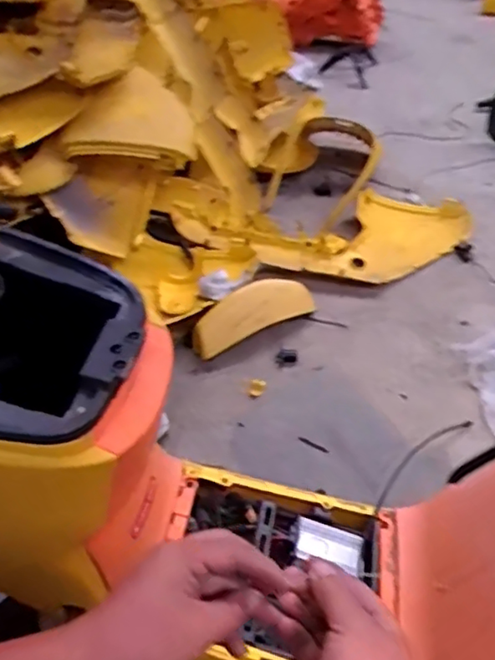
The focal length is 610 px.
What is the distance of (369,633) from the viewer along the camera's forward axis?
397mm

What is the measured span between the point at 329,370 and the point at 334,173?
1.019 meters

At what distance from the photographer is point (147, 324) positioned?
66.0 centimetres

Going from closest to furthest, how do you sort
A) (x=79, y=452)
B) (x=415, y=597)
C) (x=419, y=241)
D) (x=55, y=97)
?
(x=79, y=452), (x=415, y=597), (x=55, y=97), (x=419, y=241)

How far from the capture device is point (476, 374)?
4.280ft

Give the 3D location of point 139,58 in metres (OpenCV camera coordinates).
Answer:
(-0.311, -0.782, 1.724)

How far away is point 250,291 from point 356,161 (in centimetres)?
111.4

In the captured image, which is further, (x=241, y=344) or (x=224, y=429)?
(x=241, y=344)

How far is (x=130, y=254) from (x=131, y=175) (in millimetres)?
299

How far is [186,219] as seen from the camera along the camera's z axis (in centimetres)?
175.9

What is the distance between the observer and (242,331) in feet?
4.452

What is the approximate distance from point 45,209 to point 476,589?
1234mm

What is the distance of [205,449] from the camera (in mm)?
1153

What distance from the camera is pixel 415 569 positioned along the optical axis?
81.8 cm

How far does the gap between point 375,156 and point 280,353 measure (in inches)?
34.98

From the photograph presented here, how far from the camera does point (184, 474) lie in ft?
2.921

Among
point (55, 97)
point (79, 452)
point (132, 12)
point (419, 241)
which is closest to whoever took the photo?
point (79, 452)

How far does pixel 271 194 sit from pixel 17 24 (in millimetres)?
875

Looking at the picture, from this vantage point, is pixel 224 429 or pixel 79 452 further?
pixel 224 429

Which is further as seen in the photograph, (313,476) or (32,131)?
(32,131)

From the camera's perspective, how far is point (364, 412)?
124.7 centimetres

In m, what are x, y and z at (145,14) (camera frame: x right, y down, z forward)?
(-0.334, -1.029, 1.953)

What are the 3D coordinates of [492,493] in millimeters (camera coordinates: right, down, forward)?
(309, 206, 769)
